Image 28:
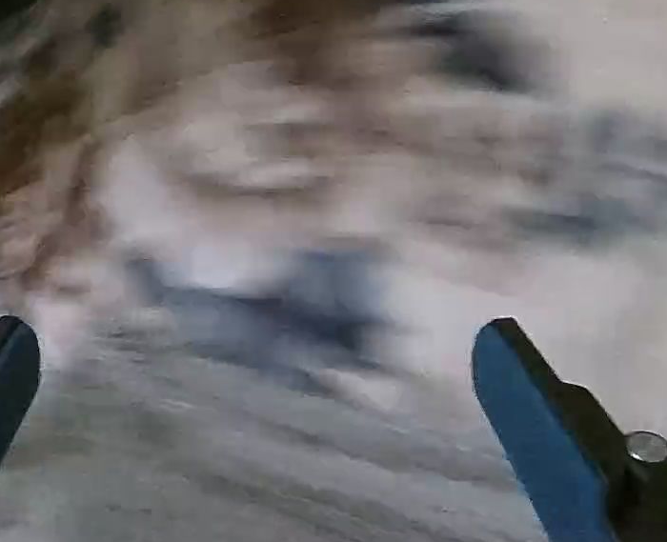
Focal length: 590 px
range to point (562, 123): 12 centimeters.
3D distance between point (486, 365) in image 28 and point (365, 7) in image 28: 10 centimeters.
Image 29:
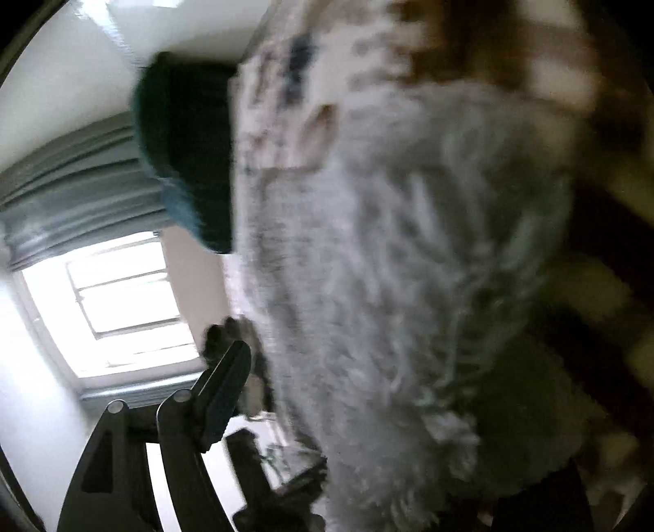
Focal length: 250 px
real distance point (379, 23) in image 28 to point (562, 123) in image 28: 6 centimeters.
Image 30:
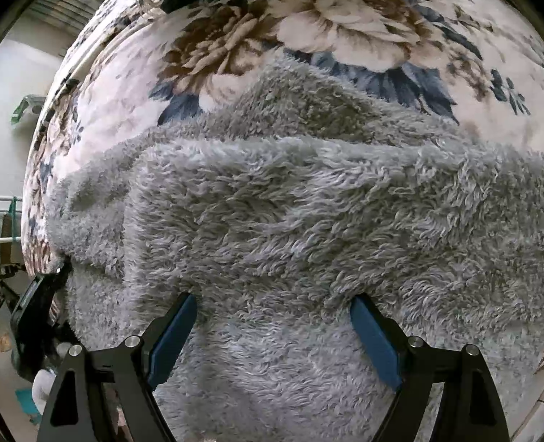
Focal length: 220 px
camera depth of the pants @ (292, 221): 11 centimeters.
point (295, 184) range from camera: 11 centimeters.
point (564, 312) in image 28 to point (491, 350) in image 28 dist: 3 centimeters.
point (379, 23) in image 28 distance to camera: 14 centimeters.
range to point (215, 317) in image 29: 200 centimeters.
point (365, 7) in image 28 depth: 15 centimeters.
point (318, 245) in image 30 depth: 11 centimeters.
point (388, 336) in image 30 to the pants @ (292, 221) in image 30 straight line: 7 centimeters.
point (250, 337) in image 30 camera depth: 12 centimeters.
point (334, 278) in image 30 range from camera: 11 centimeters.
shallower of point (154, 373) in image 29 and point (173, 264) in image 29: Point (173, 264) in image 29.
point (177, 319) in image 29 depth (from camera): 184 centimeters.
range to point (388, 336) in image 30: 7 centimeters.
